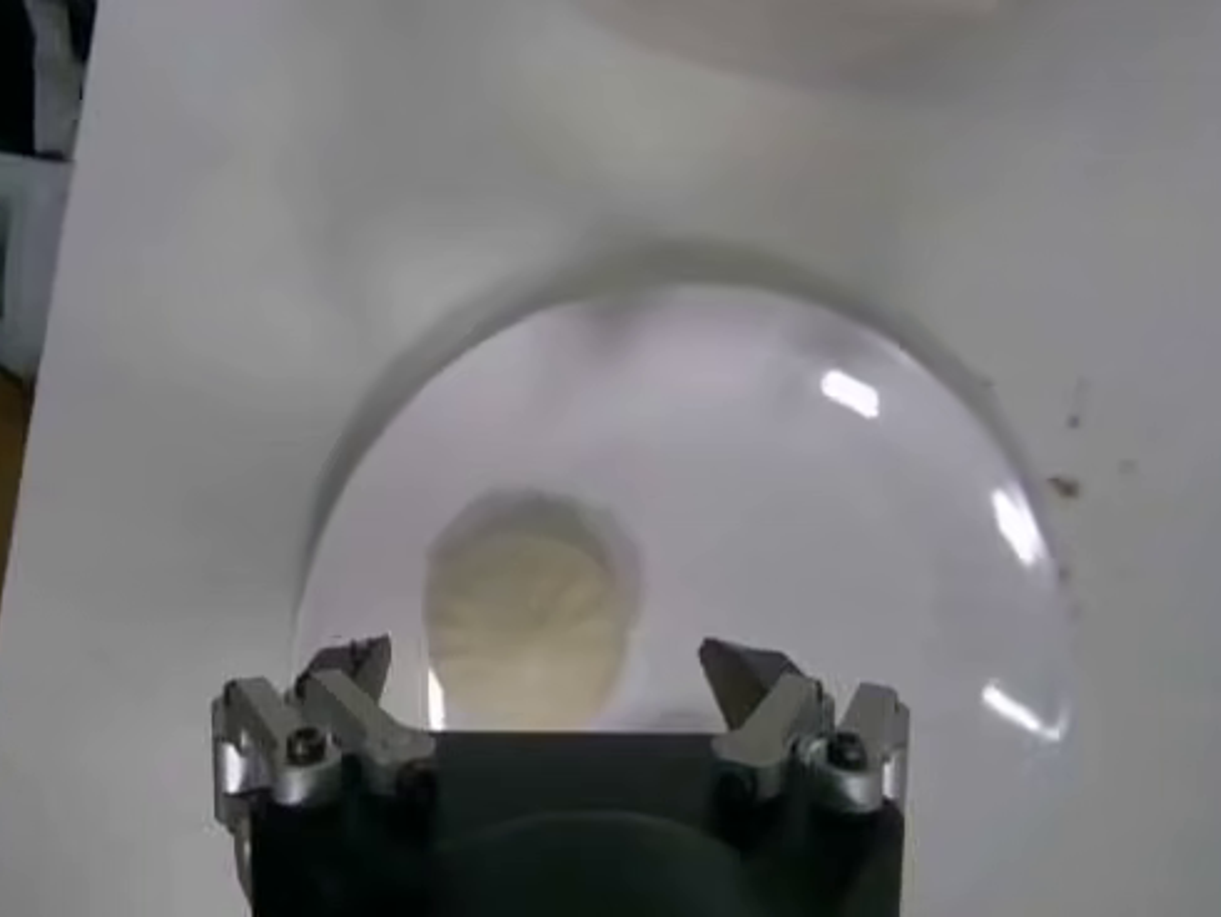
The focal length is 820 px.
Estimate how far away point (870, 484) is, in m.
0.348
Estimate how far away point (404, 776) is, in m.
0.148
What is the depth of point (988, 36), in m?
0.361
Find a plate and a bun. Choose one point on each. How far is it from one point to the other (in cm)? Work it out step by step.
Plate: at (828, 549), depth ≈ 34.9 cm
Bun: at (532, 606), depth ≈ 33.9 cm
Offset in the image plane ≈ 12.9 cm
Depth offset = 34.9 - 33.9 = 1.0 cm
Total distance = √(offset in the image plane² + depth offset²) = √(12.9² + 1.0²) = 12.9 cm
